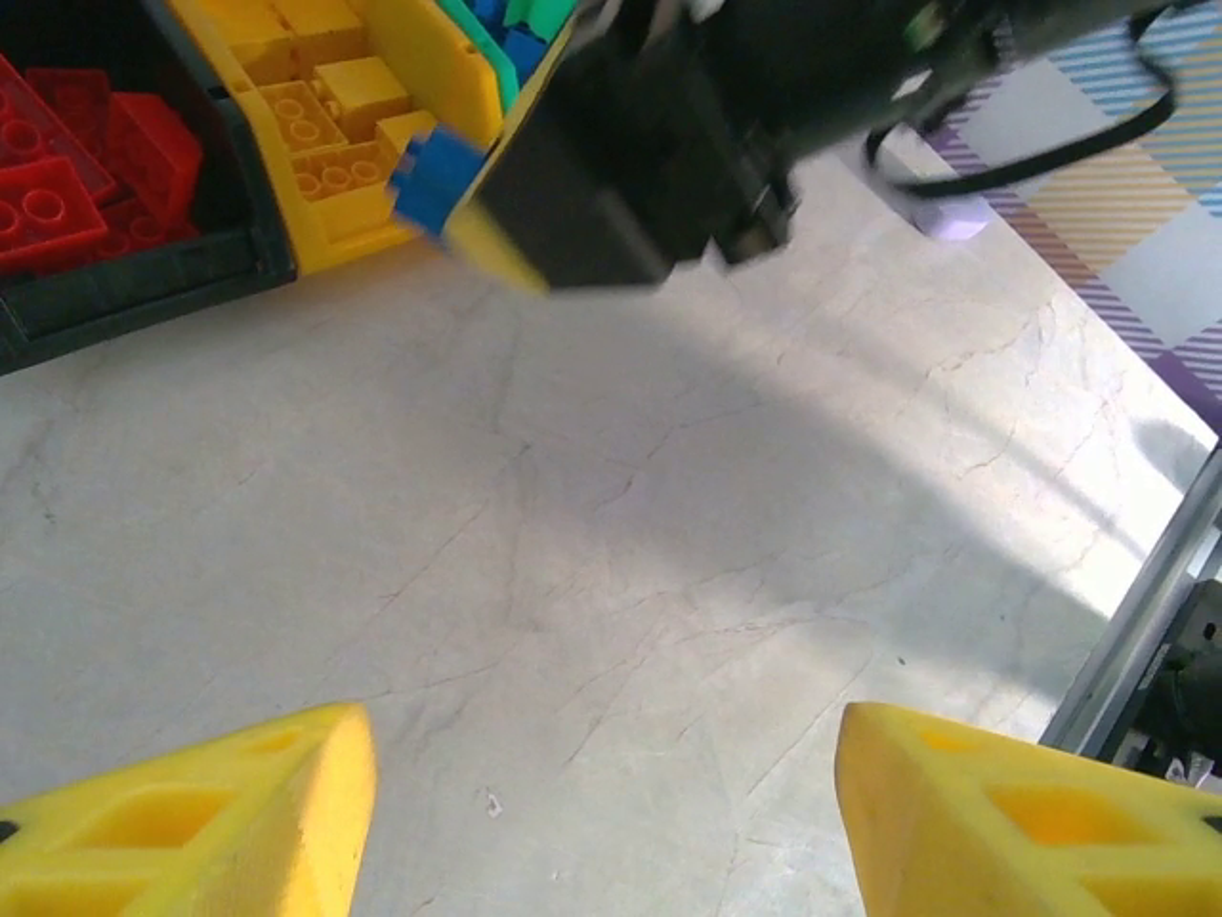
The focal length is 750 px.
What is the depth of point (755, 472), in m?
0.407
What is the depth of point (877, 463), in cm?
44.0
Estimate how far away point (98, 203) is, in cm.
31.3
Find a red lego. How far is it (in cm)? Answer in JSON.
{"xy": [155, 153], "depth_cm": 30.8}
